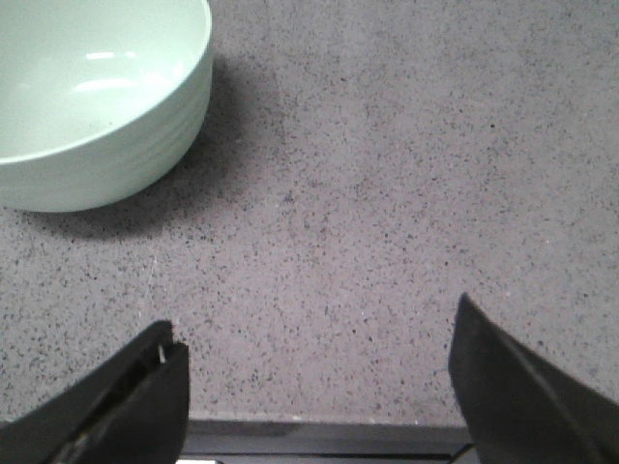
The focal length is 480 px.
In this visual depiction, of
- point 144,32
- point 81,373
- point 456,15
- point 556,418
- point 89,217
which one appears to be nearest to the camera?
point 556,418

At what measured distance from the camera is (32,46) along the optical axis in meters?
0.356

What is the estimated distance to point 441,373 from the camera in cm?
25.7

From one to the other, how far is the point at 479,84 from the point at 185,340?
301mm

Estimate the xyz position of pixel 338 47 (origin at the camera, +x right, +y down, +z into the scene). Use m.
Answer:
(0.028, -0.154, 0.426)

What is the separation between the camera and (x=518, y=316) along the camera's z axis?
27.5 centimetres

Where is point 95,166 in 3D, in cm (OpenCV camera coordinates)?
(-10.8, -2.8, 24.6)

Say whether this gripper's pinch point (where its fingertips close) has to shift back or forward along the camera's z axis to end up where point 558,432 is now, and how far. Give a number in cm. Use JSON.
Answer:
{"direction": "back", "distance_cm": 4.7}

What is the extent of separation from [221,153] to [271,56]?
12.0cm

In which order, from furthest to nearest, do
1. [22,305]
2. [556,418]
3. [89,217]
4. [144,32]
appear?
[144,32], [89,217], [22,305], [556,418]

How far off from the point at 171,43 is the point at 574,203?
304 millimetres

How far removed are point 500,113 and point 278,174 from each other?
7.09 inches

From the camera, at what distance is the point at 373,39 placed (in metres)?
0.432

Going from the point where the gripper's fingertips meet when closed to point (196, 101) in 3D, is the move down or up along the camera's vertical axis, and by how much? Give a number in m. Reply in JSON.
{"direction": "up", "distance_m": 0.103}

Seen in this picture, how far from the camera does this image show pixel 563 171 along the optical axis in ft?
1.101

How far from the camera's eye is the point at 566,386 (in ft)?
0.261

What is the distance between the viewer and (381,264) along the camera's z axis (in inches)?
11.68

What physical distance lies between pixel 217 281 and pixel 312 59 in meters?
0.226

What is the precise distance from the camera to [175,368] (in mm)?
108

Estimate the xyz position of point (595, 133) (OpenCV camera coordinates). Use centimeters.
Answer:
(21.3, -6.4, 35.5)

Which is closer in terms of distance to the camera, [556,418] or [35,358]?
[556,418]

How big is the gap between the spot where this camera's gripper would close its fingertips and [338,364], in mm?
153

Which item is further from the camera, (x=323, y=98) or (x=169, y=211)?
(x=323, y=98)

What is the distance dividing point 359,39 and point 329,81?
6.5 centimetres

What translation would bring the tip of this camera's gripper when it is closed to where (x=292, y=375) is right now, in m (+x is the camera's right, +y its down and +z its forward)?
(-0.011, 0.052, 0.142)

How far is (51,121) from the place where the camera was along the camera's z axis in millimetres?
361
